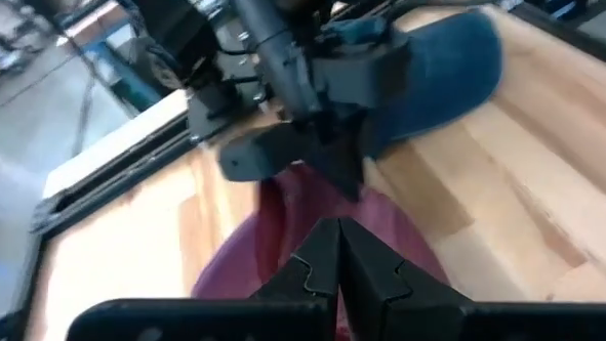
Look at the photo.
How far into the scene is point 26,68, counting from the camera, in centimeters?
Somewhere near 494 centimeters.

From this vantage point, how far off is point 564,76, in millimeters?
That's 308 millimeters.

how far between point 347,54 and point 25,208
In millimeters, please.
That's roughly 3356 millimeters.

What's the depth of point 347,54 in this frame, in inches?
Its depth is about 9 inches.

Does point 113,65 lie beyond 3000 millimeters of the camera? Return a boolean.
false

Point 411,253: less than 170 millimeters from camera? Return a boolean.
false

